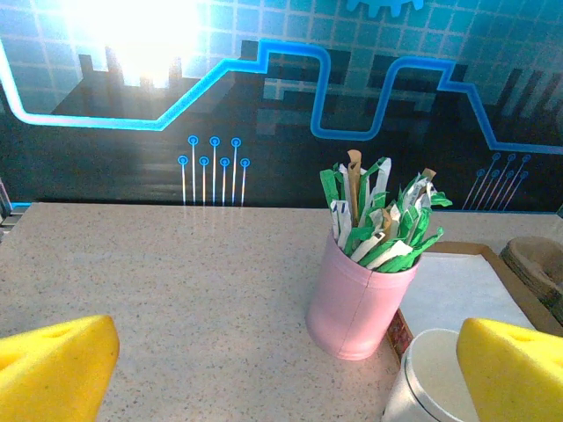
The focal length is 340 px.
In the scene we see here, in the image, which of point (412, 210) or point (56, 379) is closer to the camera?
point (56, 379)

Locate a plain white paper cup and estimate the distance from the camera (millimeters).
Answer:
[433, 381], 349 millimeters

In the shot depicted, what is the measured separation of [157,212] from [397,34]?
0.503 meters

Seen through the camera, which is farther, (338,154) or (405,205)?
(338,154)

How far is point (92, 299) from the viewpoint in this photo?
0.450 m

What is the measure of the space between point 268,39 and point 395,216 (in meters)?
0.365

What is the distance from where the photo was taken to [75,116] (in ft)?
1.773

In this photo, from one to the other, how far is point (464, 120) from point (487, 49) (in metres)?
0.126

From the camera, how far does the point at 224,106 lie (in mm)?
567

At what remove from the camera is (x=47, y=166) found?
1.904 ft

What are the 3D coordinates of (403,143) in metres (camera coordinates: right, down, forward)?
(0.235, -0.129, 0.658)

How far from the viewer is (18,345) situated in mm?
73

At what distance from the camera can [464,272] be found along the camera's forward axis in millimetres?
538

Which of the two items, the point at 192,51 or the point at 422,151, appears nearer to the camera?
the point at 192,51

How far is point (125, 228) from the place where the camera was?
571 mm

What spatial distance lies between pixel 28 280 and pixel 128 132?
26.5cm

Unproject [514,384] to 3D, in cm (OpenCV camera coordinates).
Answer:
(4.9, 3.7, 7.2)

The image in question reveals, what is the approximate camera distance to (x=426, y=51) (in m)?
0.562
